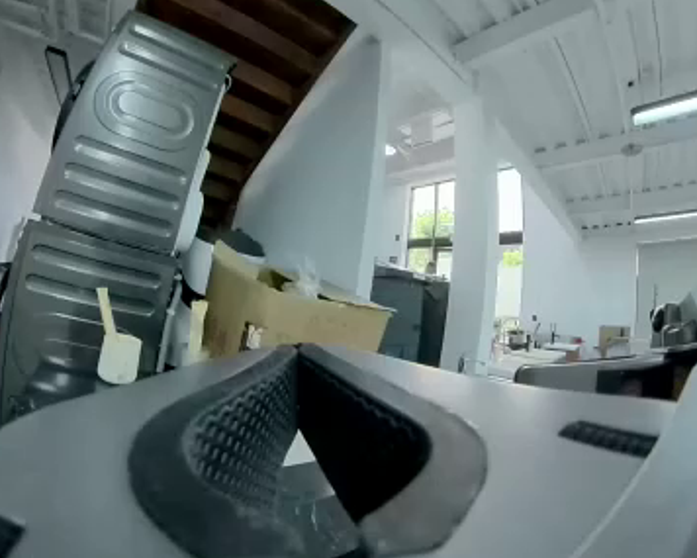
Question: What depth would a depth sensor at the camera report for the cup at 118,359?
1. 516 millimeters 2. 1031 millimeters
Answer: 1.

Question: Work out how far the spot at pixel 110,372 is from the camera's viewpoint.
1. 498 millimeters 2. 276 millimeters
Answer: 1.

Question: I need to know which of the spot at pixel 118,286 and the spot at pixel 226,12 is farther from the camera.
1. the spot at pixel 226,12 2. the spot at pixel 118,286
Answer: 1.

